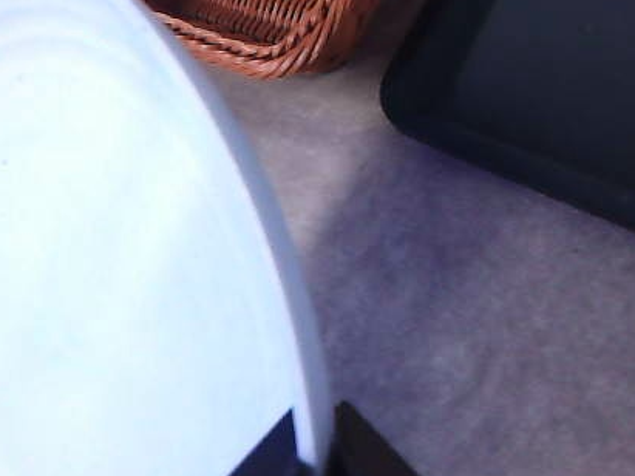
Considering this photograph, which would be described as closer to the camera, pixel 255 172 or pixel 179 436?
pixel 255 172

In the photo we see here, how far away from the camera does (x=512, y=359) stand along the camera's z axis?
0.271m

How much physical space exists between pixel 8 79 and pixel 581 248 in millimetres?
208

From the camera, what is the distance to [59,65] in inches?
6.15

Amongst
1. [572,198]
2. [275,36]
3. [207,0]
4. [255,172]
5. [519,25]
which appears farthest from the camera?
[207,0]

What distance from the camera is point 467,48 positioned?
31.8 centimetres

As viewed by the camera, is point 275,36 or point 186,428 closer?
point 186,428

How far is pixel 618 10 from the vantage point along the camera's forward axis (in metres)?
0.289

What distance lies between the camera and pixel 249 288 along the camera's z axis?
0.130 meters

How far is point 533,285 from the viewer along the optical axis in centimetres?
27.5

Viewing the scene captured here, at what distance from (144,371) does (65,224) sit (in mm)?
42

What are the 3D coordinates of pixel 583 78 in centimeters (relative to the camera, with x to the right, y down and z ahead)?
(10.8, -6.5, 28.7)

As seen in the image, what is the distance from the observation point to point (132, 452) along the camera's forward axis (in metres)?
0.158

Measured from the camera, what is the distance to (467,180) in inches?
11.91

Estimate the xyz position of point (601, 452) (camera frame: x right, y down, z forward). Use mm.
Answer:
(101, 76, 246)

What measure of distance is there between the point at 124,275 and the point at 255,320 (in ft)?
0.142

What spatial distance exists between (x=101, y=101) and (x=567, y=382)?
7.67 inches

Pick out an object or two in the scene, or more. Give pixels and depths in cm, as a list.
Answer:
- light-blue plate [73,274]: 17.0 cm
